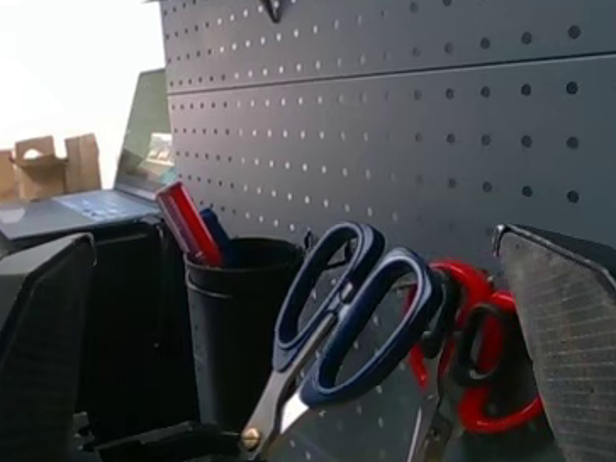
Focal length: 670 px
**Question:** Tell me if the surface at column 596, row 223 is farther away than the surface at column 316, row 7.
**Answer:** no

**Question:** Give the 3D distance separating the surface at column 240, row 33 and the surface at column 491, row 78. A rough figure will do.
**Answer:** ~249 mm

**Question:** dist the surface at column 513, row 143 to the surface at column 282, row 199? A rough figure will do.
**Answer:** ~221 mm

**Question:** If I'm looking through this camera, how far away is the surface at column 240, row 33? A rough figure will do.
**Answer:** ~515 mm

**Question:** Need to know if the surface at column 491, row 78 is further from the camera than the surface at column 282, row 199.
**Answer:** no

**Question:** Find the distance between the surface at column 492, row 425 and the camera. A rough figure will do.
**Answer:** ~356 mm

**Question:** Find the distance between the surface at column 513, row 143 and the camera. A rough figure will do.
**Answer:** ~326 mm

